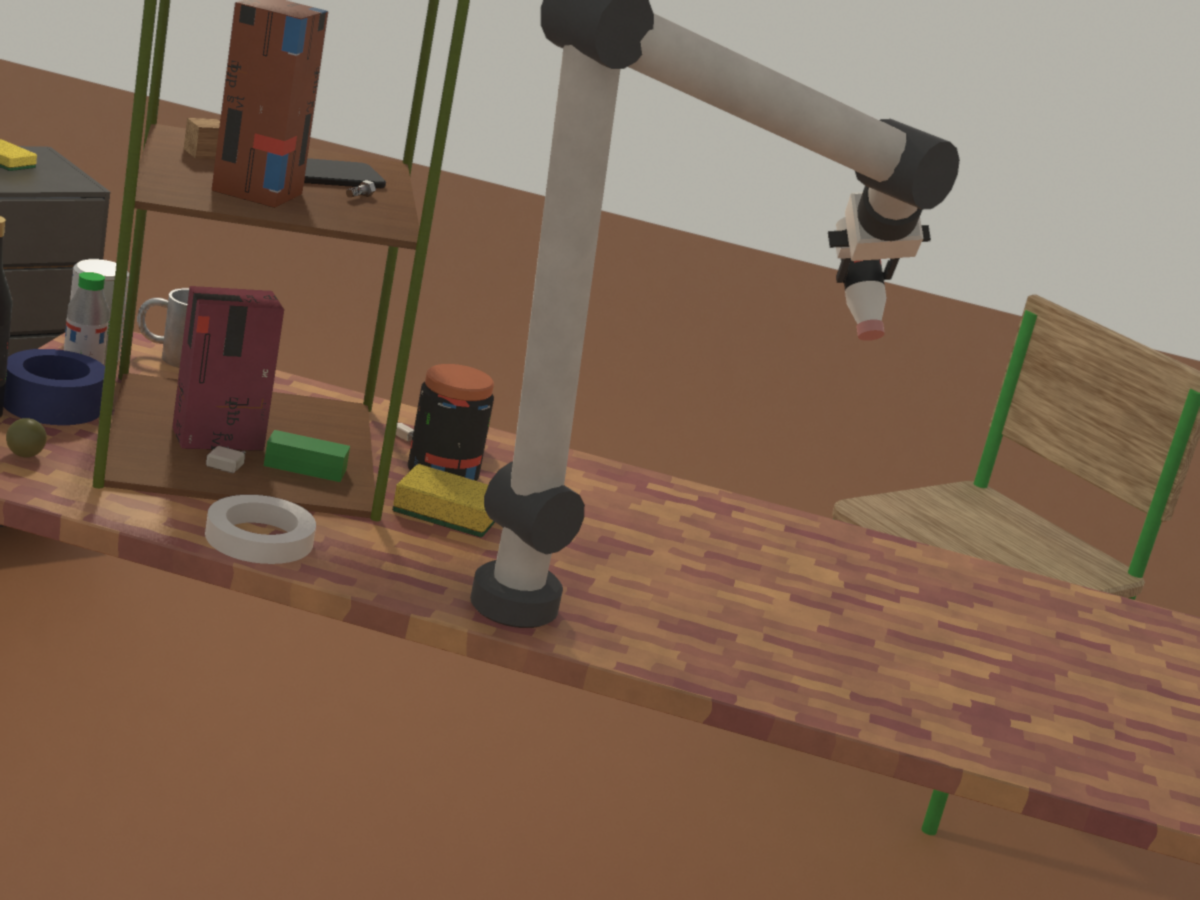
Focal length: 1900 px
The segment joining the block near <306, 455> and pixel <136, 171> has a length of 0.40 meters.
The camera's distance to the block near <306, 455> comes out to 2.15 meters.
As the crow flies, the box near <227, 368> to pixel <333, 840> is 1.10 meters.
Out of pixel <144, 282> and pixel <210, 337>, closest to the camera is pixel <210, 337>.
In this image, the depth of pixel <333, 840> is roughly 2.99 meters.
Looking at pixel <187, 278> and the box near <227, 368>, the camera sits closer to the box near <227, 368>.
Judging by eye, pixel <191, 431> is 2.16 meters from the camera.
